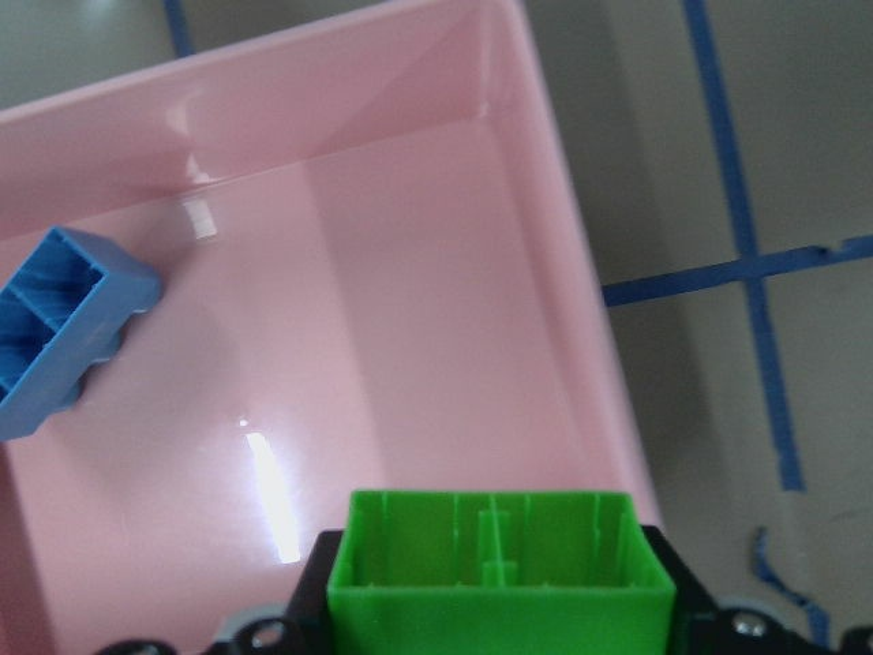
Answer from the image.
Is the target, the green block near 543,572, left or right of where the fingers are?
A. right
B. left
A

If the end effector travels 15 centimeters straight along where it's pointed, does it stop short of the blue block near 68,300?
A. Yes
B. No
B

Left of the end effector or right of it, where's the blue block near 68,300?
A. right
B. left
B

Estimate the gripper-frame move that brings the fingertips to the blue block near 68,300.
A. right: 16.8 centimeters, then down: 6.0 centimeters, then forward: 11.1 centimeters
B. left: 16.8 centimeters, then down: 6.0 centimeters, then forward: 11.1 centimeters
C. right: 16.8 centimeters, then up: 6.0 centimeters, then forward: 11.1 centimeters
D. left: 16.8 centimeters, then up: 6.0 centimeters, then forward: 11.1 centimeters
D

